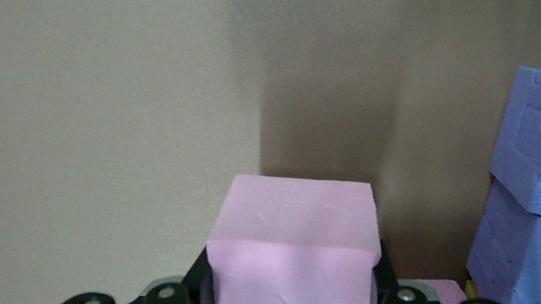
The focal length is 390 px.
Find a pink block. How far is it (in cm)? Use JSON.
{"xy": [294, 251], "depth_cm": 12.8}
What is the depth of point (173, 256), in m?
0.23
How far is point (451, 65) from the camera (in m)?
0.20
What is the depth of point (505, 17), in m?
0.20
